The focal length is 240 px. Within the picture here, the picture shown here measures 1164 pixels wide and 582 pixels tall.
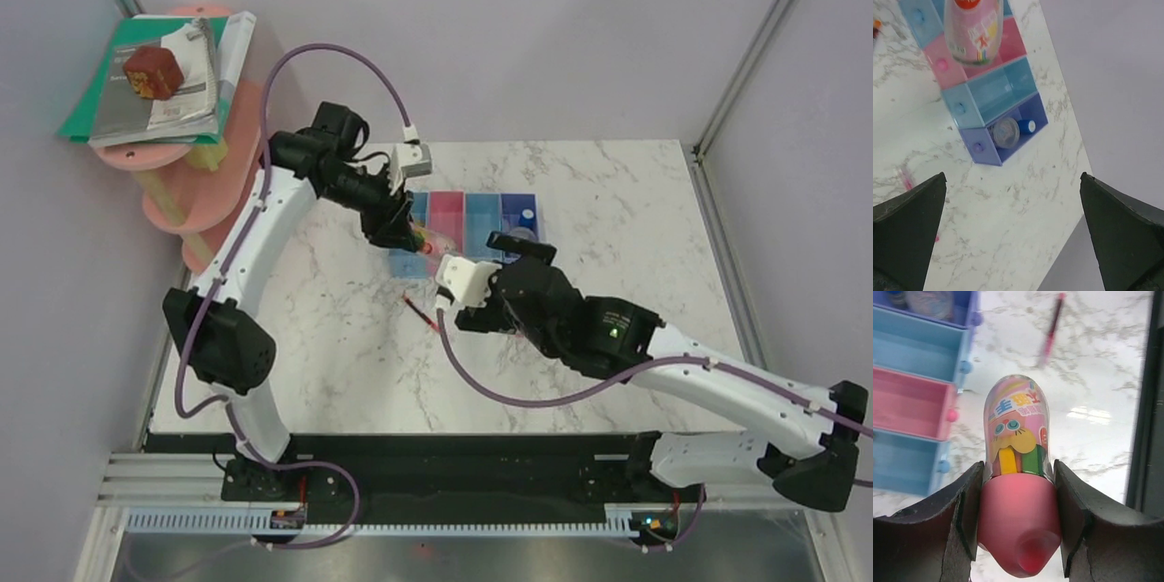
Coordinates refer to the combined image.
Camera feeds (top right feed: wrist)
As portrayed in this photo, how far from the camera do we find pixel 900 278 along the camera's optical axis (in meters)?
0.090

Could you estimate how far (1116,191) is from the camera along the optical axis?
11.0 cm

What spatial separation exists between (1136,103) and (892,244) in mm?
636

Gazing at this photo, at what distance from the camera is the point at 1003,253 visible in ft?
1.672

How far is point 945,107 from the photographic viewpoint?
0.416 m

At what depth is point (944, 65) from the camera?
0.366 m

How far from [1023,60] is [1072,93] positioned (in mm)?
277

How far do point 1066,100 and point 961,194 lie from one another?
425mm

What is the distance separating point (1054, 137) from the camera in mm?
654

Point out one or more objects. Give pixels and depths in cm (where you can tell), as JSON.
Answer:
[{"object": "blue-capped cylinder", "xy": [1027, 127], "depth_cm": 47.3}, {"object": "darker blue tray", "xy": [981, 150], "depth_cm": 41.7}, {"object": "clear roll", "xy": [1005, 131]}]

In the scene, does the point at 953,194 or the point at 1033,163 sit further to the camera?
the point at 1033,163

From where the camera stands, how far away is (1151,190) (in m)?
0.706

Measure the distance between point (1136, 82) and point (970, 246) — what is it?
1.728ft

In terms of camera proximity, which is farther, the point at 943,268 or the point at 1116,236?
the point at 943,268

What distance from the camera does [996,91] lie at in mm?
496

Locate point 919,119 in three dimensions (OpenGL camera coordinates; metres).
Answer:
(-0.161, 0.042, -0.381)

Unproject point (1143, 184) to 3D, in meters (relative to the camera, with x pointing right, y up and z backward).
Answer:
(0.374, -0.115, -0.709)

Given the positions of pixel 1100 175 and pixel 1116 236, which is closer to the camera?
pixel 1116 236
